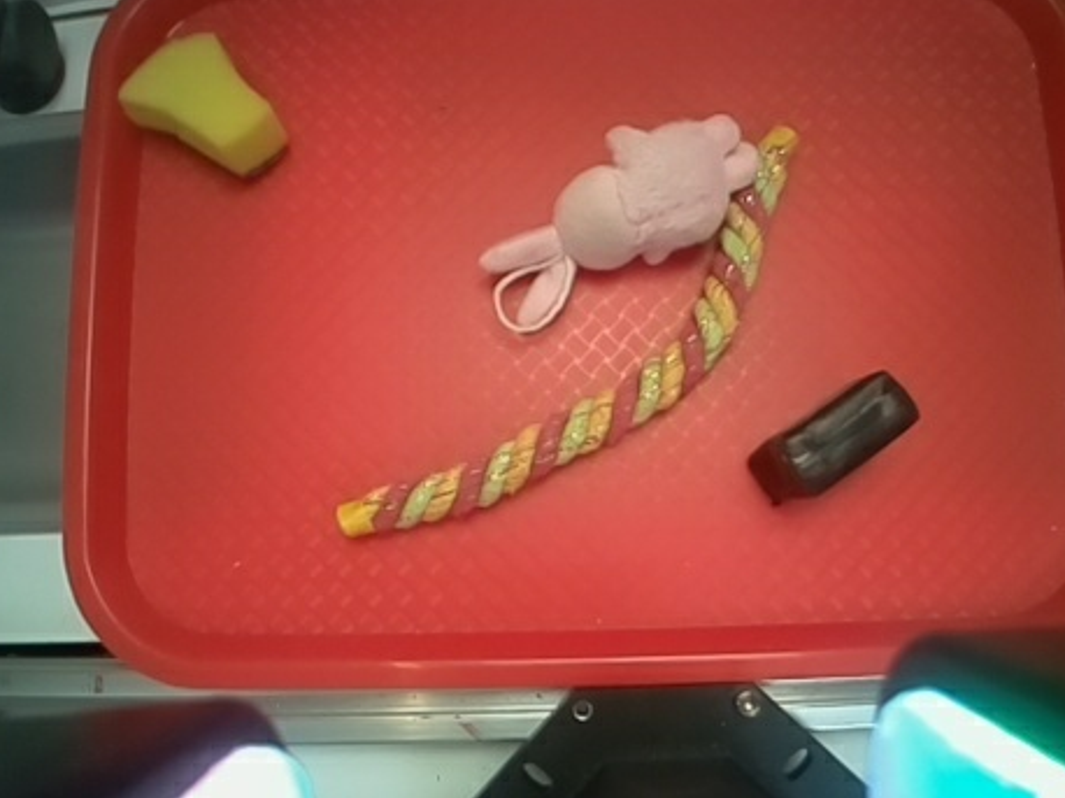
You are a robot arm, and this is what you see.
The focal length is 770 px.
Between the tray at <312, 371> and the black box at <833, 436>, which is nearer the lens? black box
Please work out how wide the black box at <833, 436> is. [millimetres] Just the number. 23
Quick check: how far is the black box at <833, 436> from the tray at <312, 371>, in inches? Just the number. 7.7
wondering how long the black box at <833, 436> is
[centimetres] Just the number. 6.1
